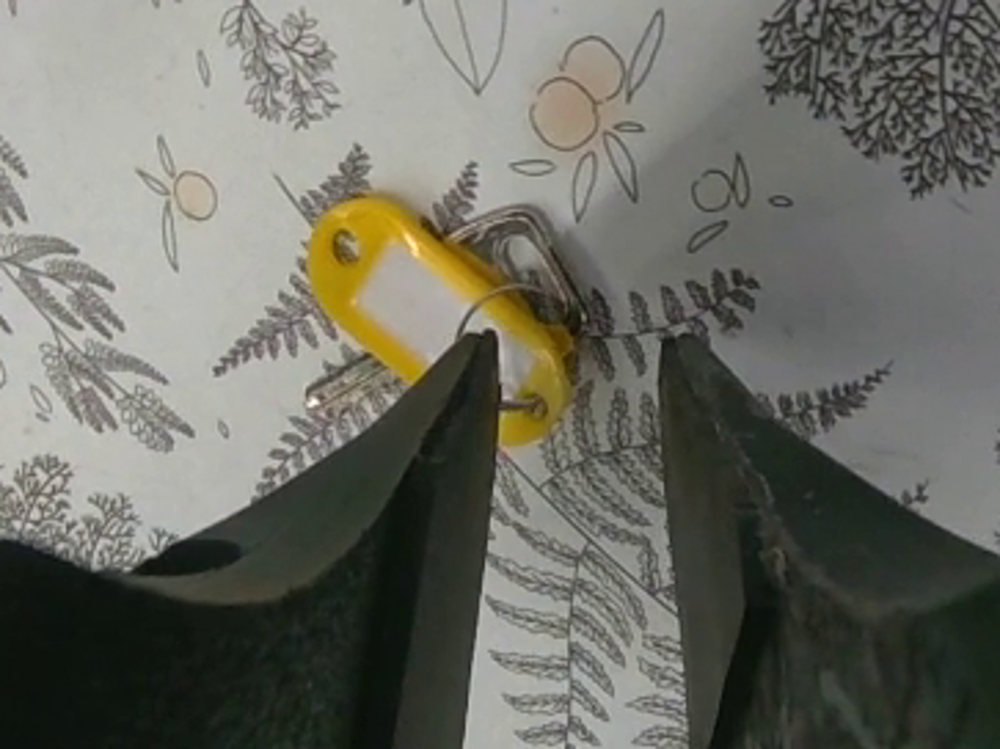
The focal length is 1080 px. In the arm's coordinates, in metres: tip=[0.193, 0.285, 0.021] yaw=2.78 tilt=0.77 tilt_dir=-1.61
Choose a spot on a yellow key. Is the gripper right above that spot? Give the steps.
Yellow key: pixel (400, 290)
Spot straight below the gripper: (609, 330)
Offset right in the picture ≈ -0.033 m
Offset up in the picture ≈ 0.005 m
Picture right, in the arm's axes = (cos(yaw), sin(yaw)) = (cos(2.78), sin(2.78)) = (-0.935, 0.354)
Picture up, in the arm's axes = (-sin(yaw), cos(yaw)) = (-0.354, -0.935)
Move = offset right · picture right + offset up · picture up = -0.033 · (-0.935, 0.354) + 0.005 · (-0.354, -0.935) = (0.029, -0.016) m
Target = tip + move = (0.193, 0.285) + (0.029, -0.016) = (0.222, 0.269) m
Length of the move = √(0.029² + (-0.016)²) = 0.033 m
Lined up (within 0.02 m)? 0.033 ≥ 0.02, so no
